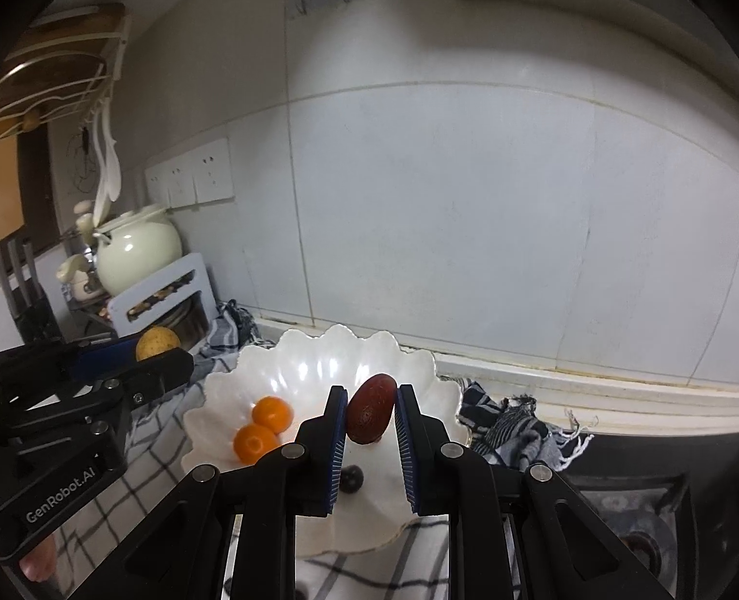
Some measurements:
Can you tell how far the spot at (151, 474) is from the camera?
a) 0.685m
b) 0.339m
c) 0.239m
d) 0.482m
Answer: c
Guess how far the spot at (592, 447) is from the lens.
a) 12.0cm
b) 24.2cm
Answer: b
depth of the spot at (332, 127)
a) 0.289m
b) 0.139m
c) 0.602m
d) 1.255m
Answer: a
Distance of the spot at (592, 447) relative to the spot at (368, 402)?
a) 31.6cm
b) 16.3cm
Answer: a
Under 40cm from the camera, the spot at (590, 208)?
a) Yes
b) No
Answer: a
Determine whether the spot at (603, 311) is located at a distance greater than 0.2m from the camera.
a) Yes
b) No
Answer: a
